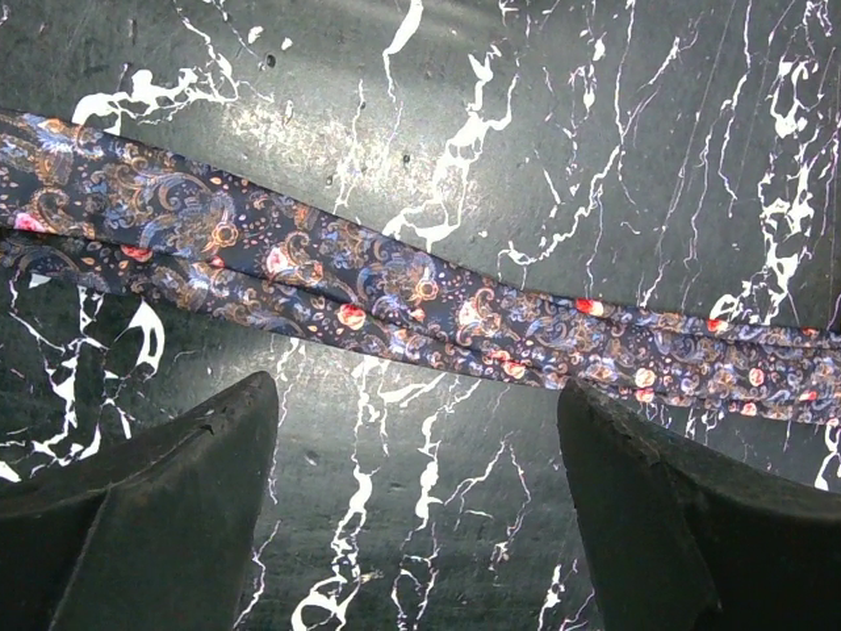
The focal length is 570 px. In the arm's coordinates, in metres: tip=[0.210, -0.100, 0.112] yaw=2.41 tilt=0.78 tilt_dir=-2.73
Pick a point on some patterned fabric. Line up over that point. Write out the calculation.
Patterned fabric: at (88, 209)
Spot straight below the gripper: (330, 323)
Gap right in the image ≈ -0.081 m
Gap up in the image ≈ 0.047 m
Image right, in the arm's axes = (cos(yaw), sin(yaw)) = (cos(2.41), sin(2.41)) = (-0.744, 0.668)
Image up, in the arm's axes = (-sin(yaw), cos(yaw)) = (-0.668, -0.744)
Move = gap right × image right + gap up × image up = -0.081 × (-0.744, 0.668) + 0.047 × (-0.668, -0.744) = (0.029, -0.089) m
Goal = tip + move = (0.210, -0.100) + (0.029, -0.089) = (0.239, -0.189) m
Distance to move = √(0.029² + (-0.089)²) = 0.094 m
Lined up already (within 0.02 m)? 0.094 ≥ 0.02, so no
